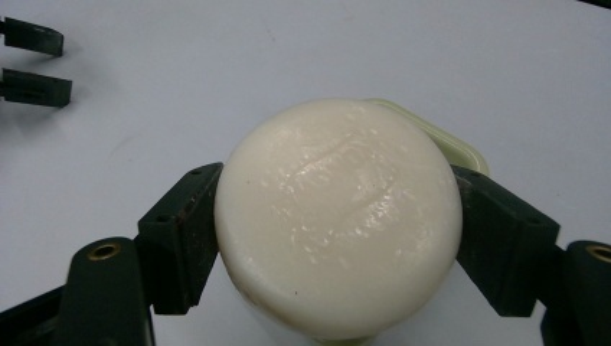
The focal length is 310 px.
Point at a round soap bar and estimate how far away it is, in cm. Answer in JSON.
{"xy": [337, 212], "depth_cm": 7.3}
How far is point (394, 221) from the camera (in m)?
0.072
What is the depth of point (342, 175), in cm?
7.7
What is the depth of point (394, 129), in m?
0.084
